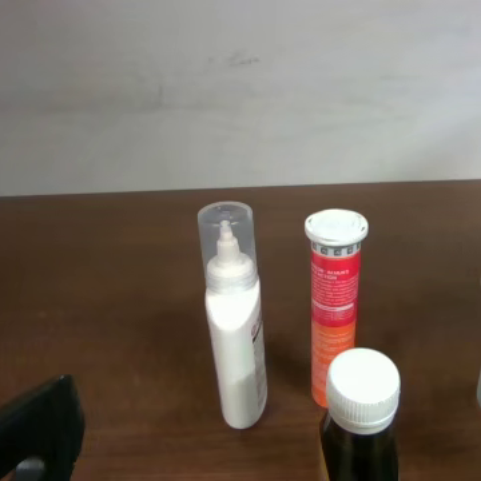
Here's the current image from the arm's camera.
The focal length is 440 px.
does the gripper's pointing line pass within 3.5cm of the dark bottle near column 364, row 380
no
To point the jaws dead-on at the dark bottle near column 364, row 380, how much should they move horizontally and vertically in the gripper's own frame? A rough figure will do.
right by 3cm / down by 6cm
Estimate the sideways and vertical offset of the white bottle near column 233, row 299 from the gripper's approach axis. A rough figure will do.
left by 3cm / down by 6cm
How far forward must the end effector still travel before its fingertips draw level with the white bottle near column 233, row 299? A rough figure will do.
13cm
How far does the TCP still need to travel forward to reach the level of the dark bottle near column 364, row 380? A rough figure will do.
6cm
